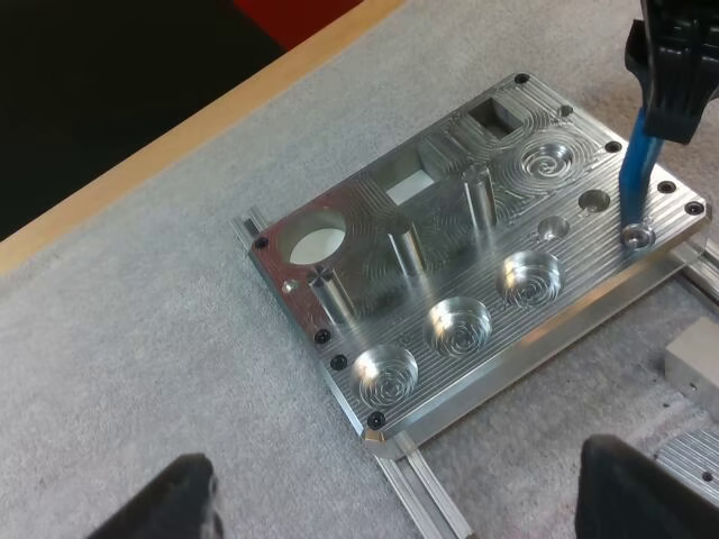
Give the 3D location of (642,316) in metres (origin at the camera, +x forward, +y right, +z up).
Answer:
(0.436, 0.170, -0.022)

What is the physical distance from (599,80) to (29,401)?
1.686 ft

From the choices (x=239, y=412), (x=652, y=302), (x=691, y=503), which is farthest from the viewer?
(x=239, y=412)

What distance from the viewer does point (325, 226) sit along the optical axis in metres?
0.49

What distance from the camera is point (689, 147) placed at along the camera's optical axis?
0.50 metres

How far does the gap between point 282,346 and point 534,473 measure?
0.20 metres

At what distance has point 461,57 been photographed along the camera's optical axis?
61.7cm

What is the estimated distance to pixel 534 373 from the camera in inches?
17.04

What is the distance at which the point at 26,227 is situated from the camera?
64.9 centimetres

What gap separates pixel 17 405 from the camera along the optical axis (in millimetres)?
527

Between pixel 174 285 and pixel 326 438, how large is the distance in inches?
7.72

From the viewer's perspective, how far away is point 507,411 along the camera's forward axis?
0.42m

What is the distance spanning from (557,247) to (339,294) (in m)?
0.13

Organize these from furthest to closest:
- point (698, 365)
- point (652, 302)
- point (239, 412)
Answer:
point (239, 412) → point (652, 302) → point (698, 365)

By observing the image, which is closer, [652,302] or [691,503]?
[691,503]

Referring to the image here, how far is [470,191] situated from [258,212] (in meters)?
0.20

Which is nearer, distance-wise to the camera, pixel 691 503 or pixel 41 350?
pixel 691 503

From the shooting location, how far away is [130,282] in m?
0.57

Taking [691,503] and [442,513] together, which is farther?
[442,513]

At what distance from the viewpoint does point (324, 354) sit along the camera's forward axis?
41.3 centimetres

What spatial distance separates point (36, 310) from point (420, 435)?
366 mm

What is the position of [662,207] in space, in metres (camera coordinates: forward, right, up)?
(0.408, 0.171, 0.044)

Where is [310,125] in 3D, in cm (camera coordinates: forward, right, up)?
(62.1, -5.6, 14.2)
